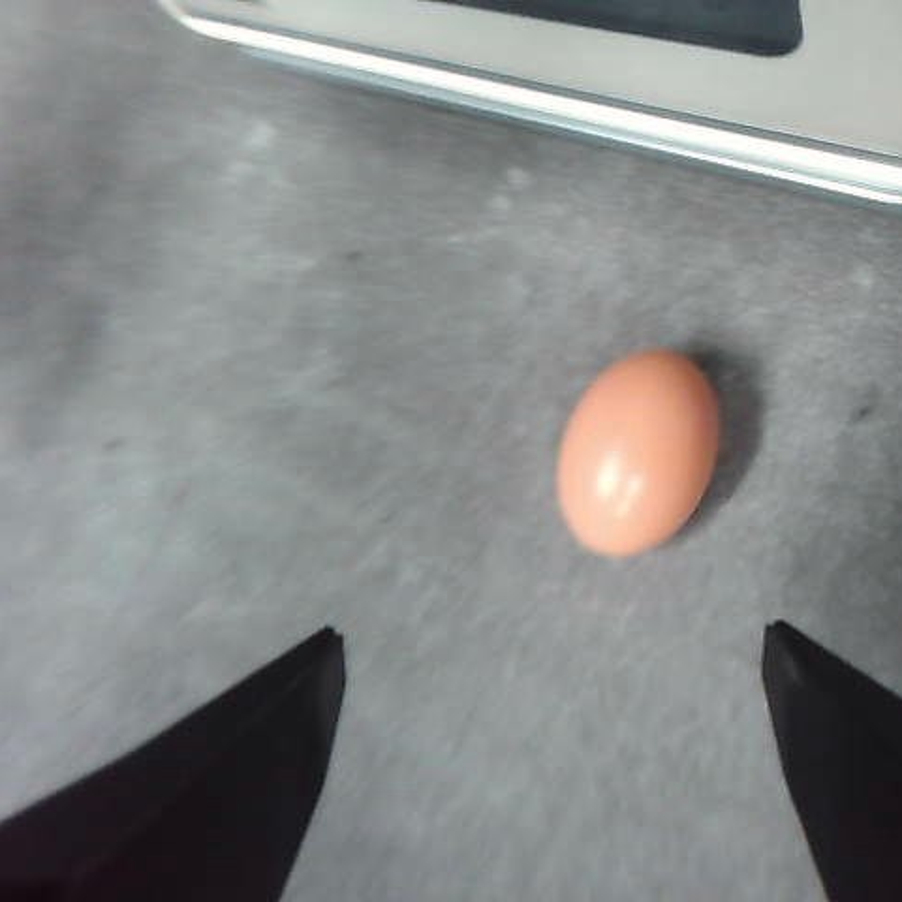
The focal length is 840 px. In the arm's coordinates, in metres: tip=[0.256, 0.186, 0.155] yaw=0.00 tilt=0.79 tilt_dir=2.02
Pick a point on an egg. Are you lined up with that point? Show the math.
Egg: pixel (643, 427)
Spot straight below the gripper: (738, 692)
Error right in the image ~ -0.013 m
Error up in the image ~ 0.066 m
Image right, in the arm's axes = (cos(yaw), sin(yaw)) = (cos(0.00), sin(0.00)) = (1.000, 0.000)
Image up, in the arm's axes = (-sin(yaw), cos(yaw)) = (0.000, 1.000)
Move = error right * image right + error up * image up = -0.013 * (1.000, 0.000) + 0.066 * (0.000, 1.000) = (-0.013, 0.066) m
New position = tip + move = (0.256, 0.186) + (-0.013, 0.066) = (0.243, 0.252) m
Distance to move = sqrt((-0.013)**2 + 0.066**2) = 0.067 m
Lined up (within 0.02 m)? 0.067 >= 0.02, so no
